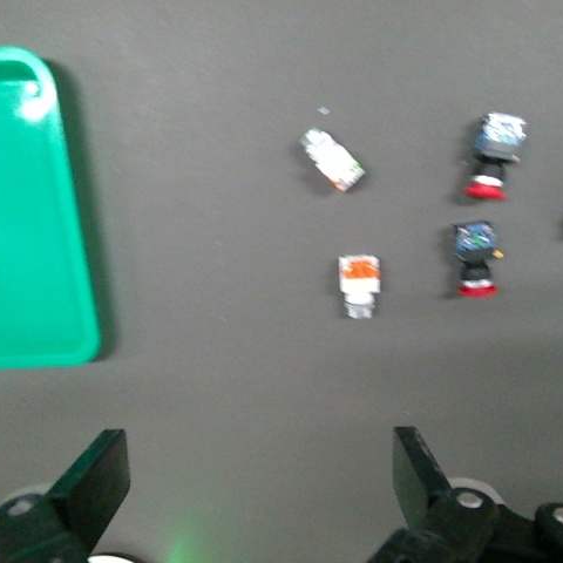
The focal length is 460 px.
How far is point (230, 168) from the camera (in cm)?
47.8
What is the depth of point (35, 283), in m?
0.518
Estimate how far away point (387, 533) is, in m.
0.585
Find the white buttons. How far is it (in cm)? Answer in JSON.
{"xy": [333, 158], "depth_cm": 43.6}
